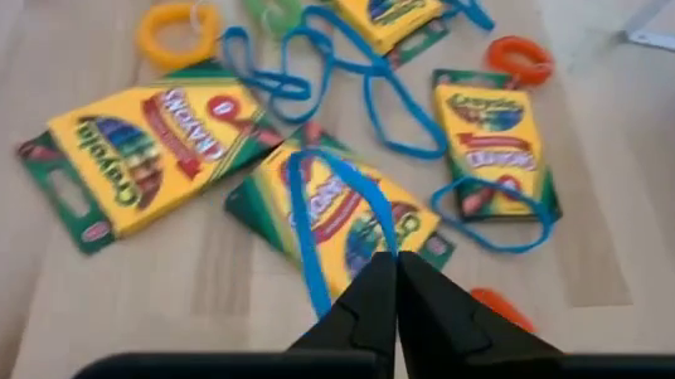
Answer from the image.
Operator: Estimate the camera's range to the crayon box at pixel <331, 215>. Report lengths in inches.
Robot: Maybe 8.6 in.
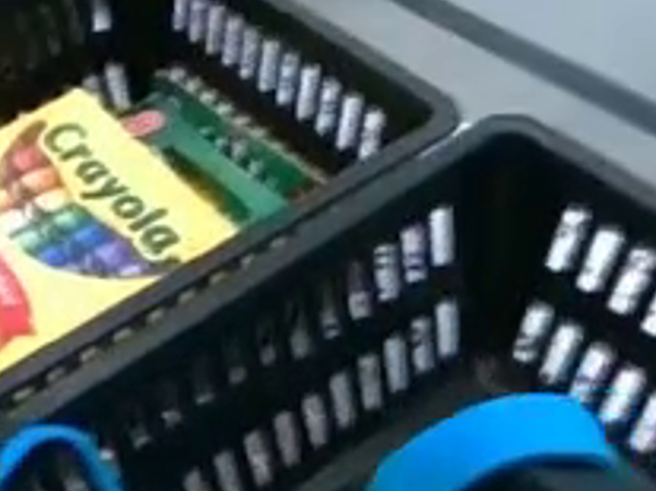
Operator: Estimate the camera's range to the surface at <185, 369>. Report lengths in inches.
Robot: Maybe 6.7 in.
